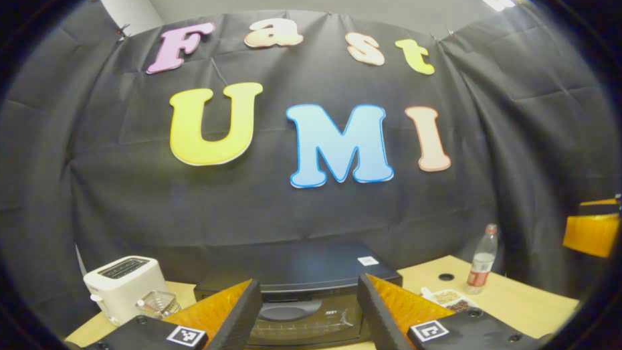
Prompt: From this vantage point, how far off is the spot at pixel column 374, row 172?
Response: 0.737 m

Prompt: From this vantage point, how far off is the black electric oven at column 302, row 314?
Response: 0.266 m

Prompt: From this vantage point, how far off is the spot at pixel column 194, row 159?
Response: 0.637 m

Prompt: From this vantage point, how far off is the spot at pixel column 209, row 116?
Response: 0.676 m

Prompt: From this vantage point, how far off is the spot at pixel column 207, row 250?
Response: 0.611 m

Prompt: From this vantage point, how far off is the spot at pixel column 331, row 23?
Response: 0.852 m

